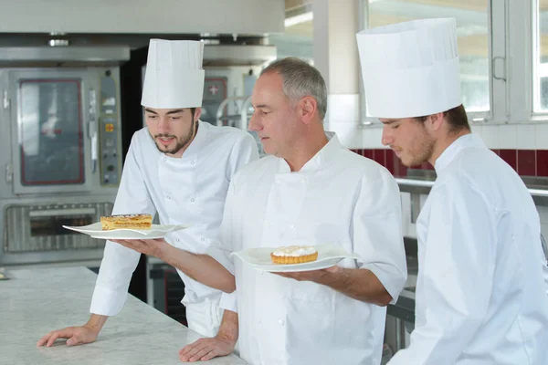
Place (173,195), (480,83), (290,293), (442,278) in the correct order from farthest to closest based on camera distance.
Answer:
(480,83)
(173,195)
(290,293)
(442,278)

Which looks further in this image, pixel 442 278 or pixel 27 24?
pixel 27 24

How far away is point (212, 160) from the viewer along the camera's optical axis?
2562mm

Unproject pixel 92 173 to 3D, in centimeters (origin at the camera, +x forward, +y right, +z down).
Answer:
(524, -118, -6)

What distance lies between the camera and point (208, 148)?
102 inches

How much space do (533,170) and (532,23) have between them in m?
0.69

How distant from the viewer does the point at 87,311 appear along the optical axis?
2561 mm

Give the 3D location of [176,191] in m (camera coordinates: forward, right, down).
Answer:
(2.58, -0.31, 0.03)

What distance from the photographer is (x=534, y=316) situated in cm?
153

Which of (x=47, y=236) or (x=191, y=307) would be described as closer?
(x=191, y=307)

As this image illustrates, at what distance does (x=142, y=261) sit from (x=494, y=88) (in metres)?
2.67

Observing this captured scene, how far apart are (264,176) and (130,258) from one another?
1.81ft

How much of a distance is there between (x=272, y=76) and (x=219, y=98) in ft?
10.6

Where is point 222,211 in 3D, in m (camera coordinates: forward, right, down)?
(2.60, -0.17, 0.09)

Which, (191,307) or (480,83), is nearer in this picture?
(191,307)

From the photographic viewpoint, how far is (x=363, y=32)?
1798 millimetres

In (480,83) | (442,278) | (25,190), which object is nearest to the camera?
(442,278)

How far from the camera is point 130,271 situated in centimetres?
250

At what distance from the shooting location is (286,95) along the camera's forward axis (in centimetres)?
212

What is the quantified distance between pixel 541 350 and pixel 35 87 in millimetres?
4171

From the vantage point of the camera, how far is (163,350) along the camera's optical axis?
6.66ft

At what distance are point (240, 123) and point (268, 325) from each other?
3.12 meters

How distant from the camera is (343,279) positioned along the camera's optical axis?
188 centimetres
